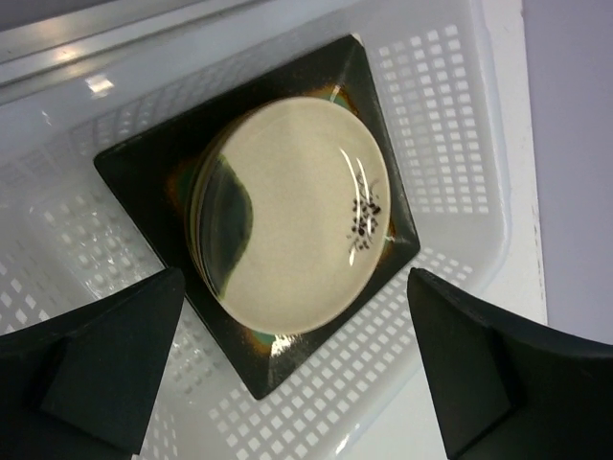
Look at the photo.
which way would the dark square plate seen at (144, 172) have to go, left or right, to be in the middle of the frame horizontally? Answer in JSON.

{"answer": "right"}

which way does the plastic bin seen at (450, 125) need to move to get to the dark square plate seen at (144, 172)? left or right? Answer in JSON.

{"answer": "left"}

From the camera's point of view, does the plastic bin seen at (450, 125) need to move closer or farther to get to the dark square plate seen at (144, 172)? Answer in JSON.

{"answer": "closer"}

